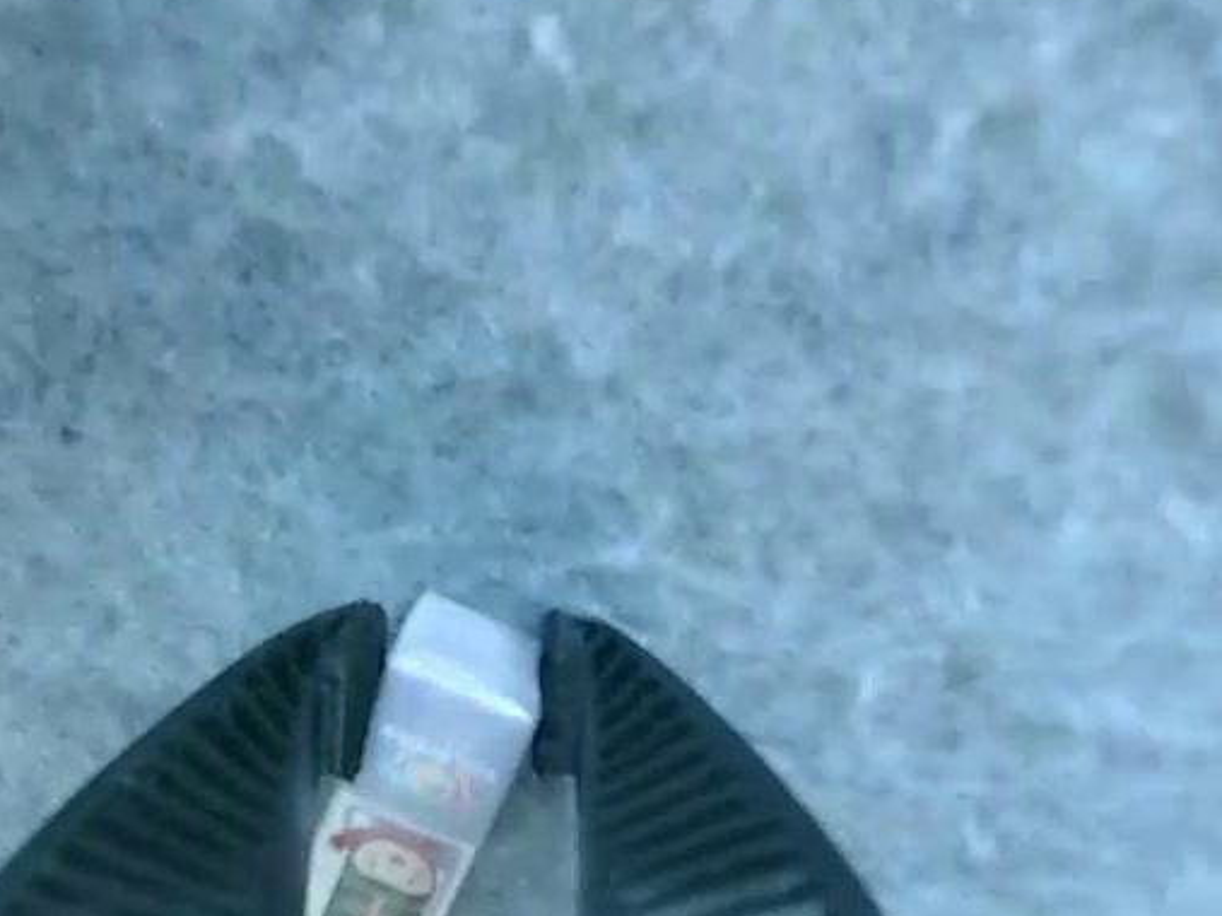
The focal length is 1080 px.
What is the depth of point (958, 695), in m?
0.118
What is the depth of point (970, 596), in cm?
11.5
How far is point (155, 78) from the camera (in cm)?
12.5
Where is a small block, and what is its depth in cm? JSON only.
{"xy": [420, 801], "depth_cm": 11.7}
